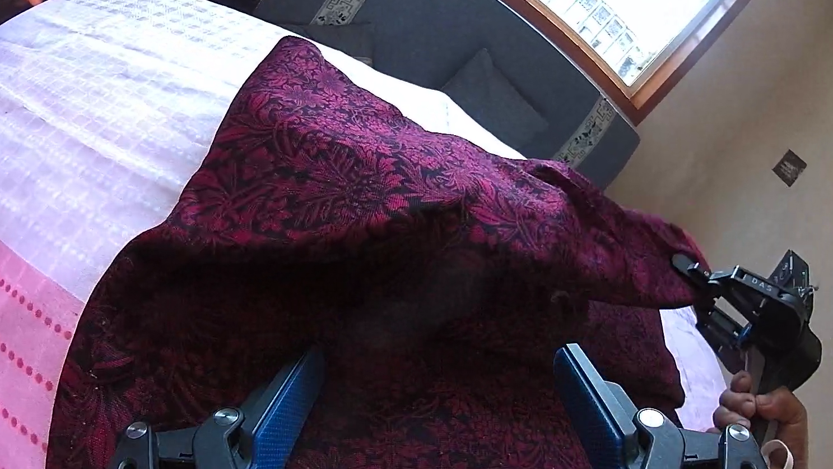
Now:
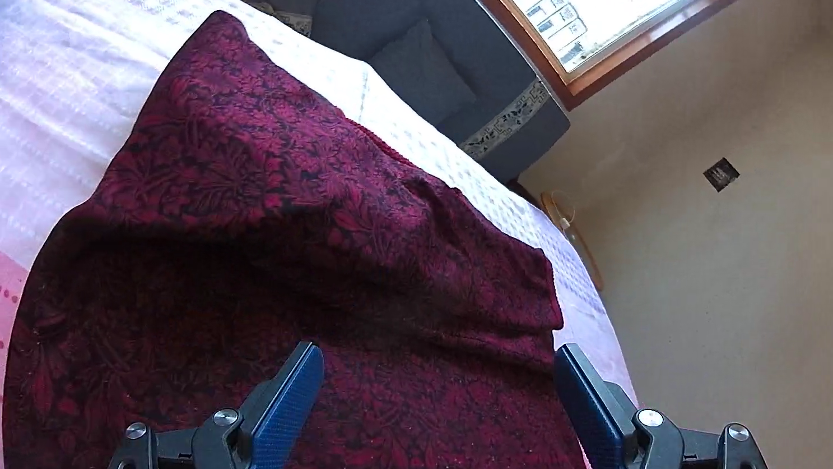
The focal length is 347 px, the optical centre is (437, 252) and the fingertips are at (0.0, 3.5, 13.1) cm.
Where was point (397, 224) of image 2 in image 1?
[540, 212]
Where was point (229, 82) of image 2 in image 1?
[313, 98]
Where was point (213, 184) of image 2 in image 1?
[318, 193]
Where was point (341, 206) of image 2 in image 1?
[476, 199]
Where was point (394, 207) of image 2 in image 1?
[530, 197]
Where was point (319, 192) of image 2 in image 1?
[448, 187]
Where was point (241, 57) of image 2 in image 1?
[321, 77]
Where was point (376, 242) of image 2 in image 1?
[524, 234]
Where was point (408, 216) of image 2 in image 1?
[549, 203]
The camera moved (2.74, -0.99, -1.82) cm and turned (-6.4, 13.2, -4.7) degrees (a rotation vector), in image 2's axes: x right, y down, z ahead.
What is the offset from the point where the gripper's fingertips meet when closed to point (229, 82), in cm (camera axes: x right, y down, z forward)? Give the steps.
In image 1: (313, 98)
Lens distortion: too large to triangulate
Depth by eye ≈ 14.8 cm
Right of the camera ≈ -11.5 cm
Down from the camera ≈ -9.4 cm
Offset = (right, down, depth) − fingertips = (-11.5, -9.4, 14.8) − (0.0, 3.5, 13.1) = (-11.5, -12.9, 1.7) cm
Is that point where the fingertips would close? no
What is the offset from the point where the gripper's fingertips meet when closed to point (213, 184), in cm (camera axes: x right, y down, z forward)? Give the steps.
In image 1: (318, 193)
Lens distortion: too large to triangulate
Depth by eye ≈ 11.8 cm
Right of the camera ≈ -9.2 cm
Down from the camera ≈ -2.8 cm
Offset = (right, down, depth) − fingertips = (-9.2, -2.8, 11.8) − (0.0, 3.5, 13.1) = (-9.2, -6.3, -1.3) cm
Is that point where the fingertips would close? no
